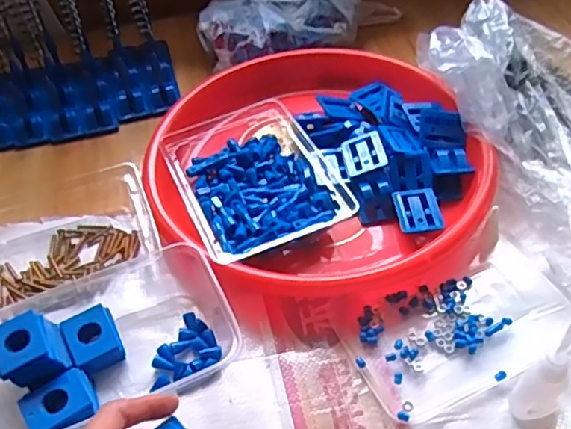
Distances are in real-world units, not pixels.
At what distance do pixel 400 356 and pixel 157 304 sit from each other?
7.53 inches

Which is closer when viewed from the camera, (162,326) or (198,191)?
(162,326)

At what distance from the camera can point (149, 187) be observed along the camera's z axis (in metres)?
0.511

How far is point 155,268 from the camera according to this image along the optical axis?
0.482 metres

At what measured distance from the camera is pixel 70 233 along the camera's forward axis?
519 millimetres

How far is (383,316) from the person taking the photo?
0.435 meters

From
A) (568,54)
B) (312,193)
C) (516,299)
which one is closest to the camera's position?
(516,299)

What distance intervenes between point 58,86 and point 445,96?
0.410 meters

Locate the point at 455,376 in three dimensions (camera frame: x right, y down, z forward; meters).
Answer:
(0.118, 0.112, 0.403)

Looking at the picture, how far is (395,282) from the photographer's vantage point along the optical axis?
0.450 m

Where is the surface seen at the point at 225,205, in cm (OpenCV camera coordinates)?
(-5.1, -0.8, 50.2)

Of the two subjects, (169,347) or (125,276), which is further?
(125,276)

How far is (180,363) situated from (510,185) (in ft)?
1.008

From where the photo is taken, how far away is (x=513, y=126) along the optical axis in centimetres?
51.5

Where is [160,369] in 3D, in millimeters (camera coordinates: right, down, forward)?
(-89, 111, 420)

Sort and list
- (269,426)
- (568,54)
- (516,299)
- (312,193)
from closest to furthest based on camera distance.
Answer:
(269,426), (516,299), (312,193), (568,54)

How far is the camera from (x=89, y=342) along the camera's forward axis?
428 millimetres

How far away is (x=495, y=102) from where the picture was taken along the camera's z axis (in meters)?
0.481

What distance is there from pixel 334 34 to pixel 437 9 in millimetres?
148

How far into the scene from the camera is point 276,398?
0.404 m

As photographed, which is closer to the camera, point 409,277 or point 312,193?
point 409,277

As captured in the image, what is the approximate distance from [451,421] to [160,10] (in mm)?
622

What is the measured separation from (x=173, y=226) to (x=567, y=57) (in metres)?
0.419
